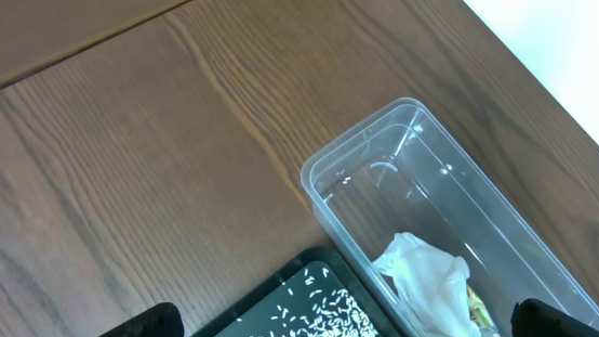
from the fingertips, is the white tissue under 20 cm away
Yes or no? no
